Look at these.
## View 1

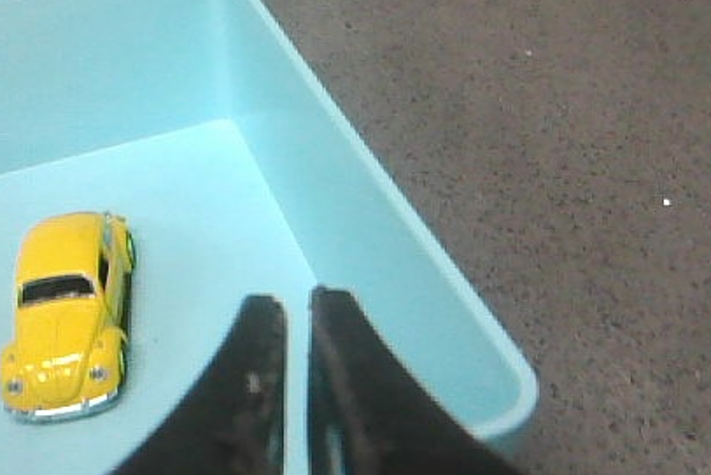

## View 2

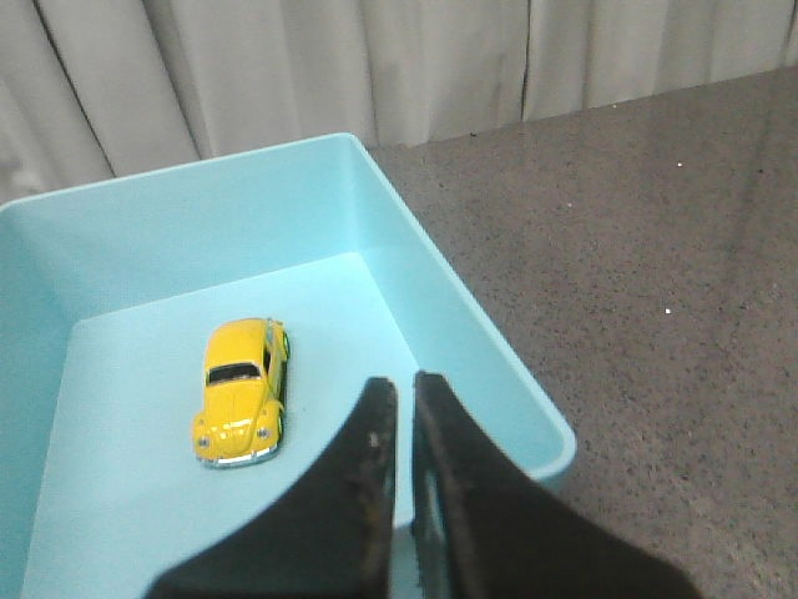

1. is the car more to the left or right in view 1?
Left
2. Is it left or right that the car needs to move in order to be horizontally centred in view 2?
Right
